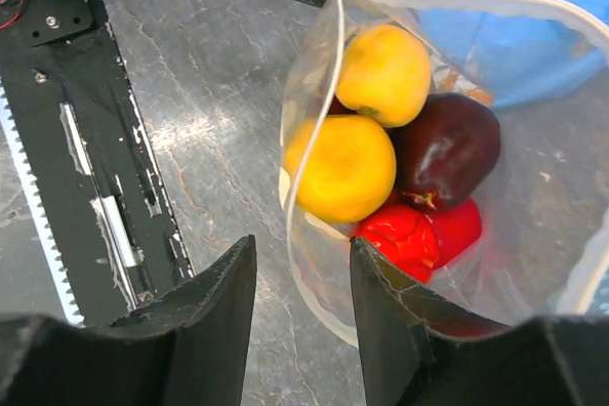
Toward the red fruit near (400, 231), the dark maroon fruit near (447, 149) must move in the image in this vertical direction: down.
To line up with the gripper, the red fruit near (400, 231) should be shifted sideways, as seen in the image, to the left.
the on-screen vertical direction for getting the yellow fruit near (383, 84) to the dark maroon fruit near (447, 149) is down
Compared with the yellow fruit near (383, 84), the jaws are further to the left in the image.
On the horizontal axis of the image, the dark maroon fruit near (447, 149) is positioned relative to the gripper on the right.
